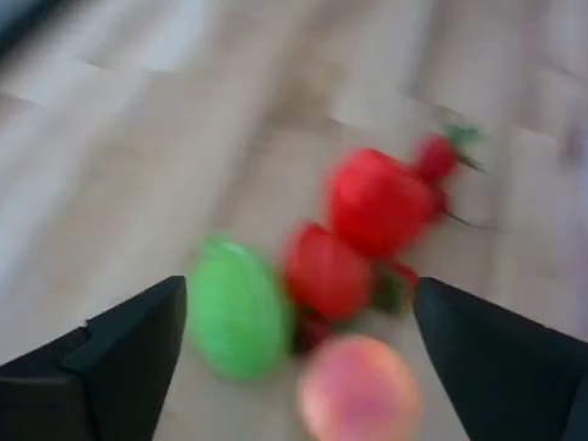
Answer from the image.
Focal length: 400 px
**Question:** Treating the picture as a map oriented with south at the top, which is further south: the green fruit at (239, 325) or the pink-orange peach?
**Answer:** The green fruit

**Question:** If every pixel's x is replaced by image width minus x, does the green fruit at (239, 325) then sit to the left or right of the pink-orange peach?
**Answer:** Right

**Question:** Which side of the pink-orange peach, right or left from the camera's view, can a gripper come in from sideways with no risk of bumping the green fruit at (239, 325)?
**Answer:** Right

